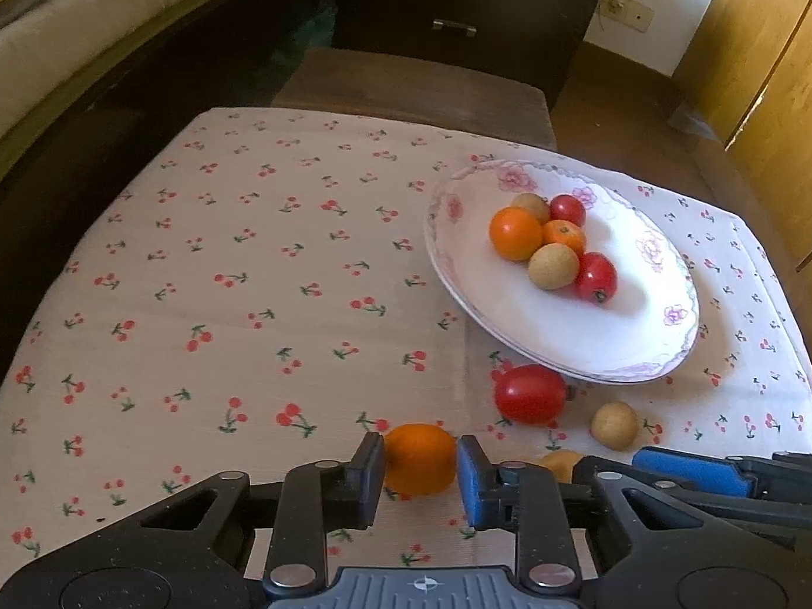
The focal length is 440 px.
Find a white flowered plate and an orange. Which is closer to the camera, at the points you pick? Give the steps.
White flowered plate: pixel (633, 337), depth ≈ 25.4 cm
Orange: pixel (421, 451), depth ≈ 14.5 cm
Depths: 14.5 < 25.4
Closer to the camera: orange
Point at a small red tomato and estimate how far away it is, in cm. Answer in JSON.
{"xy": [597, 282], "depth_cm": 24.8}
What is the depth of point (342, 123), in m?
0.34
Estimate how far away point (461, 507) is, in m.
0.19
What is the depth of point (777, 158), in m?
0.67
